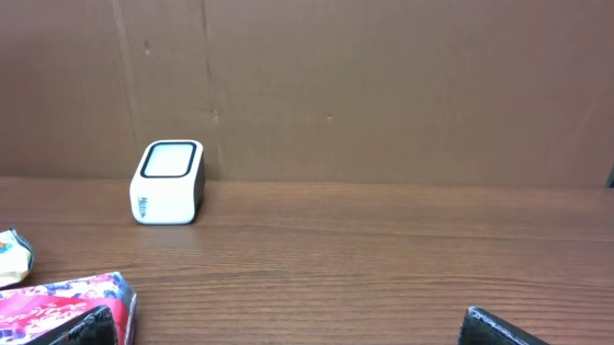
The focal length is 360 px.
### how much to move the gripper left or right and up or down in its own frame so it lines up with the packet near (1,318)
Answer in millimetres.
217 left, 126 down

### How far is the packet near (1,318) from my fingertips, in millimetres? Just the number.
284

